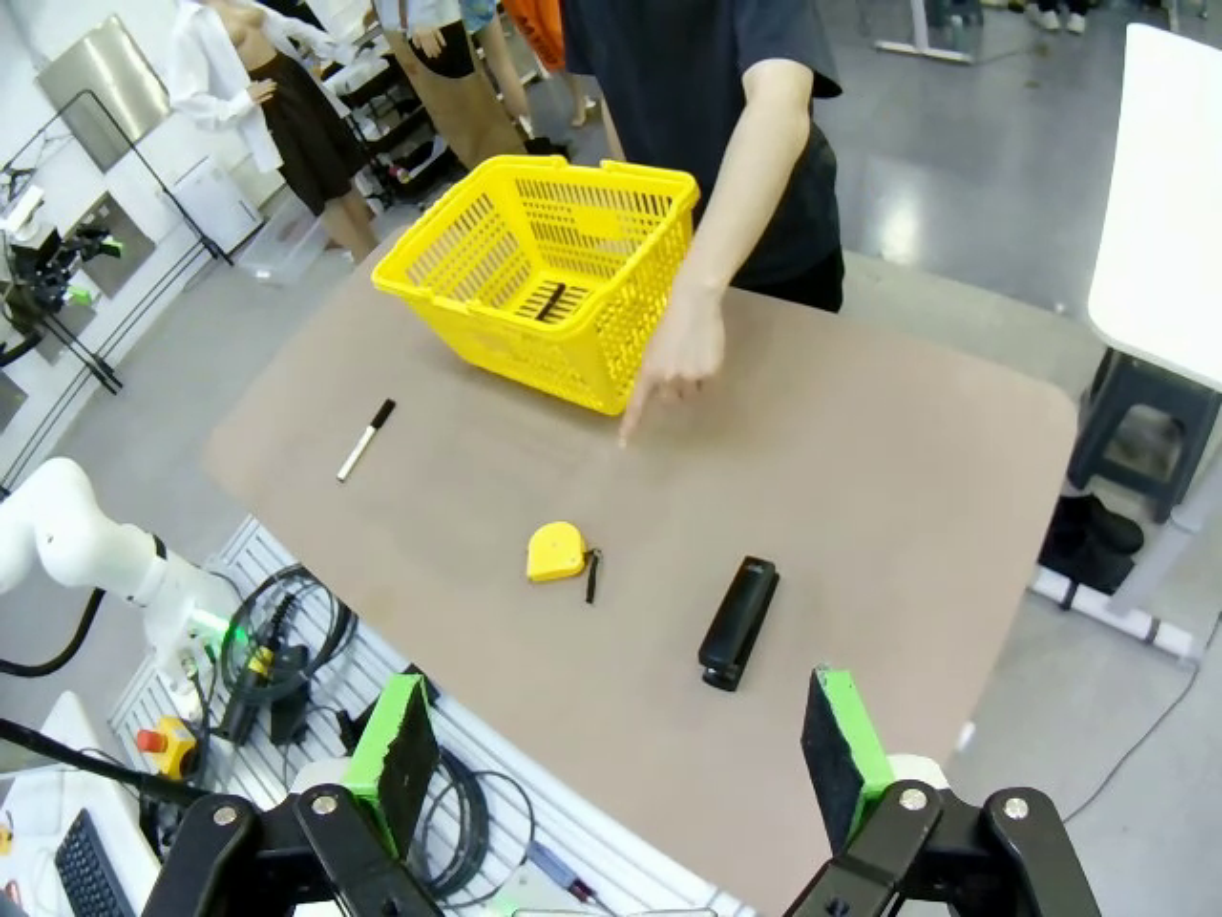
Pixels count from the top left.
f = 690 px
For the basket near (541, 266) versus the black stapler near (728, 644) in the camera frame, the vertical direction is up.
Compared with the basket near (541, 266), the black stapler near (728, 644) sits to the right in the photo.
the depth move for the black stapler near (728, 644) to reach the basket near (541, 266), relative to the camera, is farther
